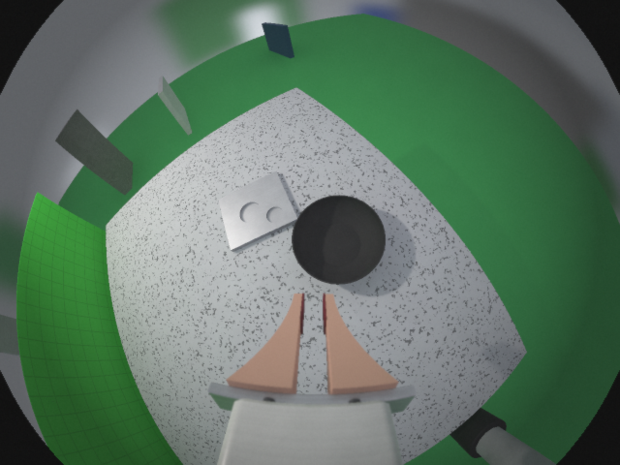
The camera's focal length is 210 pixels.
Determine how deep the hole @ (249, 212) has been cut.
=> roughly 6 mm
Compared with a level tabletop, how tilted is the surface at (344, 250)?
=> roughly 0 degrees
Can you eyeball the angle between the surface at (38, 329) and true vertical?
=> roughly 0 degrees
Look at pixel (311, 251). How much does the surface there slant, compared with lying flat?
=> roughly 32 degrees
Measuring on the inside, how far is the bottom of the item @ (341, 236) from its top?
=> roughly 36 mm
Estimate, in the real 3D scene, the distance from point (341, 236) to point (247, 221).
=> roughly 169 mm
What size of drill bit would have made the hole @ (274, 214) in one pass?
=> roughly 31 mm
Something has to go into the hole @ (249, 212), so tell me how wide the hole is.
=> roughly 42 mm
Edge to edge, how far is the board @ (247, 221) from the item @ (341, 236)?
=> roughly 22 mm
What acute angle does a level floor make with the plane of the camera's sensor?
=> roughly 22 degrees
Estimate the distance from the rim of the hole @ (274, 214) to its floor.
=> roughly 5 mm
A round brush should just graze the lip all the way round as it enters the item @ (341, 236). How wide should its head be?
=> roughly 133 mm
